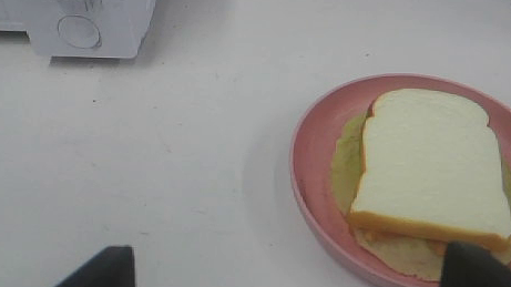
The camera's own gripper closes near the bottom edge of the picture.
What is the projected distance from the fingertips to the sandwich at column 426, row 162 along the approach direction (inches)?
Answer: 10.4
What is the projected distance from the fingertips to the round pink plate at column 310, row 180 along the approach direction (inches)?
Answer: 11.5
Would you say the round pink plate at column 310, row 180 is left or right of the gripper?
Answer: right
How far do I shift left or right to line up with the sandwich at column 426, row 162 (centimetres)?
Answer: right 10.5
